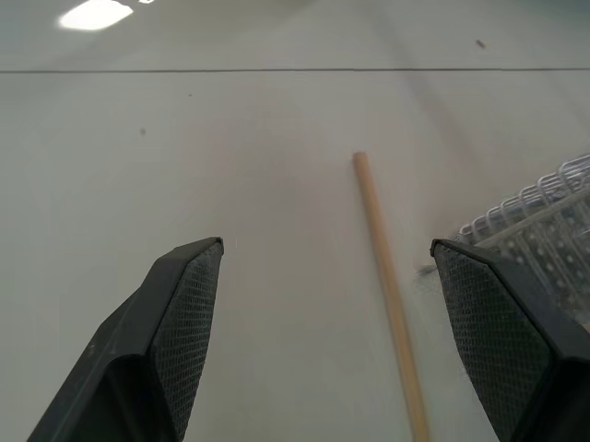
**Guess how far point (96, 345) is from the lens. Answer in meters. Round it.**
0.06m.

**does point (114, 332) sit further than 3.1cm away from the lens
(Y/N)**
Y

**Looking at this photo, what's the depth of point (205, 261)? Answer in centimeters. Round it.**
9cm from the camera.

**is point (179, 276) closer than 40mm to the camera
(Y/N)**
N

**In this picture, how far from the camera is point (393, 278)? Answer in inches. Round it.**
That's 8in.

